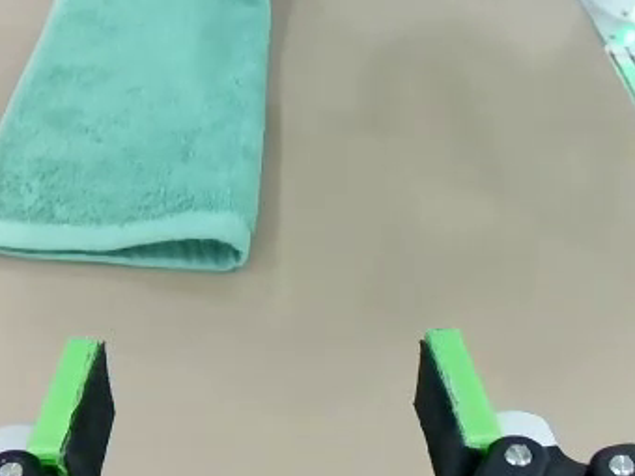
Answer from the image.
Prompt: what is distance of pixel (208, 176) to the camera
Options: 0.249 m | 0.399 m
Response: 0.399 m

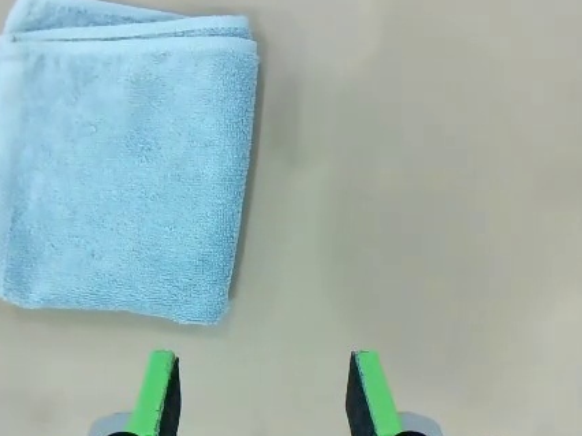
Prompt: what is distance of the grey-blue towel near (119, 167) to the camera
Options: 1.101 m | 0.567 m | 0.292 m
Response: 0.292 m

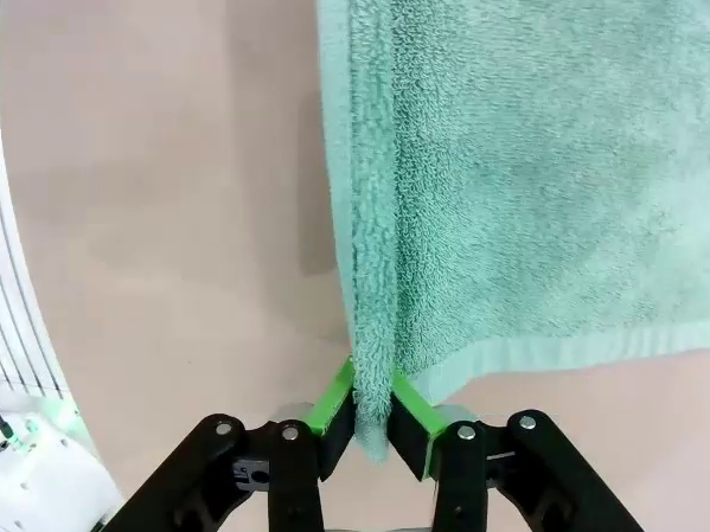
Prompt: what is distance of the mint green towel near (542, 179) to the camera
Options: 0.255 m | 0.481 m | 0.135 m | 0.907 m
Response: 0.135 m

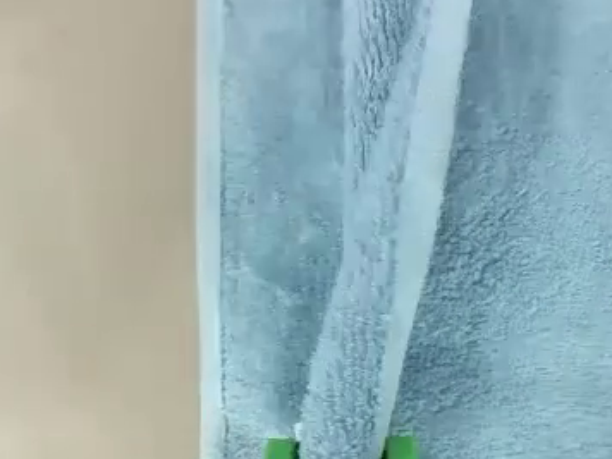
Prompt: what is distance of pixel (581, 177) to the camera
Options: 0.138 m | 0.409 m | 0.237 m
Response: 0.138 m

